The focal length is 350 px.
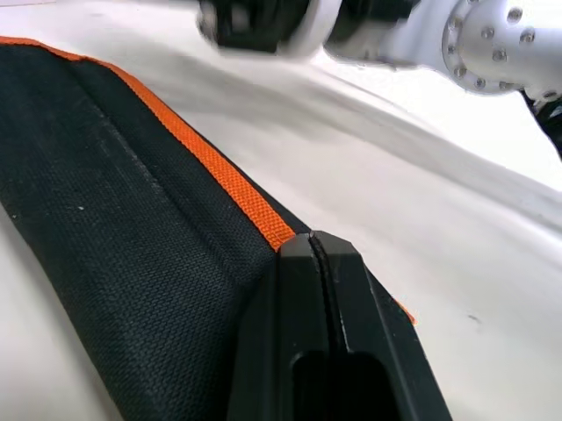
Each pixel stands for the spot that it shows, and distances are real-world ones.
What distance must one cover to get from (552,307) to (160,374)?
0.166m

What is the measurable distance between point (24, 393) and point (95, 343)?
0.061 ft

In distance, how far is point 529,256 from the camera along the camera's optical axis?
178mm

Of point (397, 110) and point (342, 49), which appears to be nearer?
point (342, 49)

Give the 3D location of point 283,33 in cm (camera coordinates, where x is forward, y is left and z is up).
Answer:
(14.7, -0.1, 7.5)

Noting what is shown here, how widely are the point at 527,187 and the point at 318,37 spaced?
0.664 feet

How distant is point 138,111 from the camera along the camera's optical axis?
0.135 meters

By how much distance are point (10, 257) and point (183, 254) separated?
0.157 ft

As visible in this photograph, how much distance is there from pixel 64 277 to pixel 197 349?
0.039 metres

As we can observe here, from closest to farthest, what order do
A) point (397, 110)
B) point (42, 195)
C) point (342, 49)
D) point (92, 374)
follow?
point (92, 374) → point (42, 195) → point (342, 49) → point (397, 110)

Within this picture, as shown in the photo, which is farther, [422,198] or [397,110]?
[397,110]

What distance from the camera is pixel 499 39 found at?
0.165 metres

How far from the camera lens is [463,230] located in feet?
0.589

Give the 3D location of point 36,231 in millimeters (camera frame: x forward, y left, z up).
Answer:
(91, 66, -6)

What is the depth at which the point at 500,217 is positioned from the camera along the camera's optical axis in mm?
202

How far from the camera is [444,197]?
0.663 ft

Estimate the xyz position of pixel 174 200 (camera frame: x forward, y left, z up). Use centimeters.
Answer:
(10.4, 3.2, 0.2)

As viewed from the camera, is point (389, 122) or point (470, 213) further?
point (389, 122)

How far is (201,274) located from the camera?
0.087m

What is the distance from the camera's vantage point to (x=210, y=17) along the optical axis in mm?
144

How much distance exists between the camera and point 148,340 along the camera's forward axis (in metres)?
0.073

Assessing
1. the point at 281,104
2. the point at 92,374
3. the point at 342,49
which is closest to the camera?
the point at 92,374
